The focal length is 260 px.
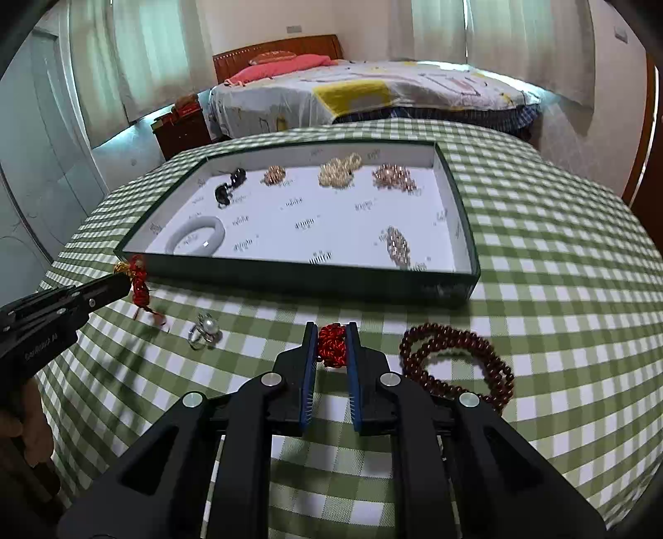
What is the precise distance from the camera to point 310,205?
249 mm

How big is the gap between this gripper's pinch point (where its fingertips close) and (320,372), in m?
0.03

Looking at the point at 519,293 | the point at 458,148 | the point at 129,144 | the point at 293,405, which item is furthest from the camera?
the point at 129,144

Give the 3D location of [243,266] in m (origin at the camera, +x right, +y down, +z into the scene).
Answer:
(-0.058, -0.001, 0.160)

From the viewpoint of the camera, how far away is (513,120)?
874mm

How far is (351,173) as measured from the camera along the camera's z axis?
0.896 feet

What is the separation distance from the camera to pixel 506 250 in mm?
181

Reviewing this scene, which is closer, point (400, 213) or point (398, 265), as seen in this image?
point (398, 265)

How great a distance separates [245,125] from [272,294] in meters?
1.19

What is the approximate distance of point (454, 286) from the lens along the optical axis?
13.6 centimetres

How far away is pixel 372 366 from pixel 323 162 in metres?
0.28

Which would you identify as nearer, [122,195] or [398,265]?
[398,265]

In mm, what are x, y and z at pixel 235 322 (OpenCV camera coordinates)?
(-68, 39, 167)

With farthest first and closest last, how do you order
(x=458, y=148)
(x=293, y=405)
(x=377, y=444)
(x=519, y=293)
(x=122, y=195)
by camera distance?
(x=122, y=195) > (x=458, y=148) > (x=519, y=293) > (x=377, y=444) > (x=293, y=405)

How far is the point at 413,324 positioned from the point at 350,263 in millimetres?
66

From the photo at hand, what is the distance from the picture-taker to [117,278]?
133 mm

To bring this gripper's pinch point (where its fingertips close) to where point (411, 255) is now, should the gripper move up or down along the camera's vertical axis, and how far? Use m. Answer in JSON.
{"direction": "up", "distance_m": 0.045}

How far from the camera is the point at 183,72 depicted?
1.47m

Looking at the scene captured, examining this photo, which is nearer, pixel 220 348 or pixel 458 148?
pixel 220 348

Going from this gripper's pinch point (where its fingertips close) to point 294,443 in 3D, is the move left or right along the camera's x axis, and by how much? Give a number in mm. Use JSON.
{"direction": "left", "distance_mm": 21}

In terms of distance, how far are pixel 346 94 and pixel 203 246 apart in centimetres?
52.9

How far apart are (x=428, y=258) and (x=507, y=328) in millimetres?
80

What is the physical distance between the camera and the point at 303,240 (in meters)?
0.21

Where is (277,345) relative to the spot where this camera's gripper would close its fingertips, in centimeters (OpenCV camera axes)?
(-3.5, 1.2, 2.3)

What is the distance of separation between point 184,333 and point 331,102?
1.879 feet

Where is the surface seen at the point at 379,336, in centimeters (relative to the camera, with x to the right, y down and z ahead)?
(2.9, 4.2, 14.8)

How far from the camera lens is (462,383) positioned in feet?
0.39
